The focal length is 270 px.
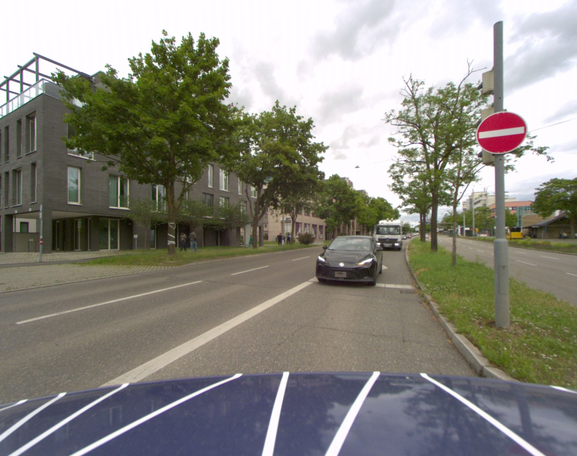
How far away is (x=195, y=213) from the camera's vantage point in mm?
25108

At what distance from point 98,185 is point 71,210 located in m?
2.68

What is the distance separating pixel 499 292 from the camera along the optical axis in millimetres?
6775

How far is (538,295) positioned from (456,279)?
199cm

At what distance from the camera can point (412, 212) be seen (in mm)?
46166

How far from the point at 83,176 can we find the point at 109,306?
1801 cm

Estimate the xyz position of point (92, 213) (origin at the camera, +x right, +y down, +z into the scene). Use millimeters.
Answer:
(-14482, -1020, 19749)

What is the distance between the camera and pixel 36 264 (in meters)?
13.4

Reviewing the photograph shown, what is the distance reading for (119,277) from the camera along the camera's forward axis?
9.56m

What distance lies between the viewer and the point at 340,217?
52101 millimetres

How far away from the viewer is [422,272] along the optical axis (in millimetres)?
10000

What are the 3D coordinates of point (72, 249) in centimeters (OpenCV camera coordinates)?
(-1850, 188, 2279)

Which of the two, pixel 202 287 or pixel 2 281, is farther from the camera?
pixel 2 281

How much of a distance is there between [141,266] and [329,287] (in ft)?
28.7

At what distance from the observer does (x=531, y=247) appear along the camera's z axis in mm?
31609

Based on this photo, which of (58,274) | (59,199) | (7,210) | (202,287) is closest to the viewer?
(202,287)

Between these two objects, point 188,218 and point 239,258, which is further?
point 188,218

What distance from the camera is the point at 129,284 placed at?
8.49 meters

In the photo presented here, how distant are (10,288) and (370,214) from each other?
209 ft

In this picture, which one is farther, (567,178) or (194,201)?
(567,178)

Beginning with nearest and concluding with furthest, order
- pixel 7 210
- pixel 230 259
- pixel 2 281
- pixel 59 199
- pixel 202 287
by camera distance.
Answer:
pixel 202 287 < pixel 2 281 < pixel 230 259 < pixel 59 199 < pixel 7 210

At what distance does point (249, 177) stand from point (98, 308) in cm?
1447

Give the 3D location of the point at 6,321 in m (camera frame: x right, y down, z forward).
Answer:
(-5.25, 1.74, 4.88)
